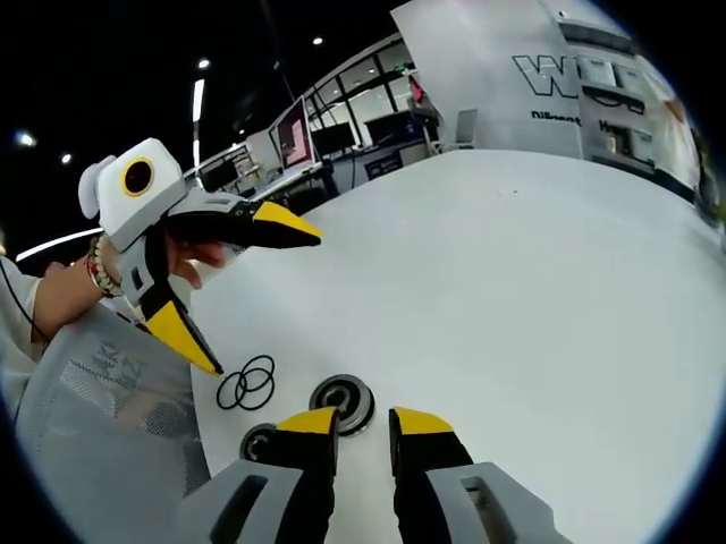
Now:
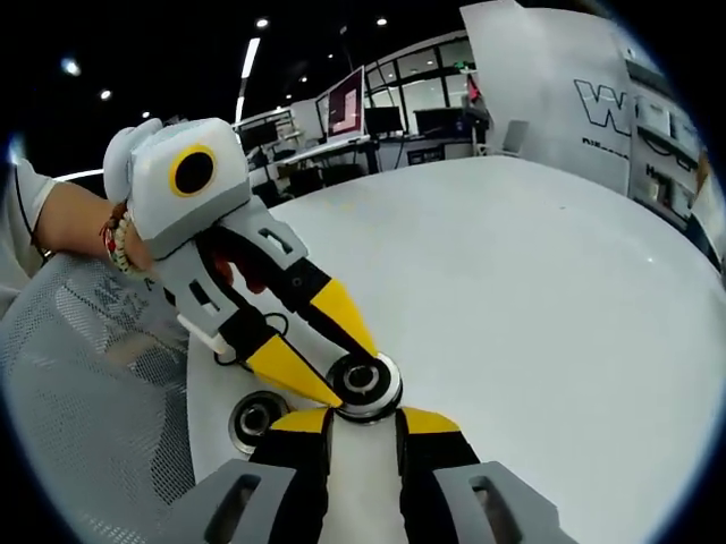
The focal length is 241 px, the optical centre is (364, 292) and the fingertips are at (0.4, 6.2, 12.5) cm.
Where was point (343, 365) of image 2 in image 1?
[321, 390]
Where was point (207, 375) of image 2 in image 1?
[214, 419]
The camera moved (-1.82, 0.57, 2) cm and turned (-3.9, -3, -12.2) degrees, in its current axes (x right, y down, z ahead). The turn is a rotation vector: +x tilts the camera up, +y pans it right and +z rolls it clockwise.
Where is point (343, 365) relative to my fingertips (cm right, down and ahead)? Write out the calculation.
Match in image 1: (321, 390)
Lens distortion: too large to triangulate
Estimated depth ≈ 13.1 cm
Right of the camera = (x - centre x) * depth / focal length = (343 - 364) * 13.1 / 241 = -1.1 cm
Down from the camera = (y - centre y) * depth / focal length = (365 - 292) * 13.1 / 241 = 4.0 cm
From the fingertips = (right, down, depth) - fingertips = (-1.1, 4.0, 13.1) - (0.4, 6.2, 12.5) = (-1.5, -2.2, 0.6) cm
If I closed now, would that point be between the fingertips? no
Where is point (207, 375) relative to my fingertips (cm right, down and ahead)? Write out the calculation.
Match in image 1: (214, 419)
Lens distortion: too large to triangulate
Estimated depth ≈ 16.1 cm
Right of the camera ≈ -13.2 cm
Down from the camera ≈ 7.0 cm
From the fingertips = (right, down, depth) - fingertips = (-13.2, 7.0, 16.1) - (0.4, 6.2, 12.5) = (-13.6, 0.8, 3.6) cm
If I closed now, would that point be between the fingertips? no
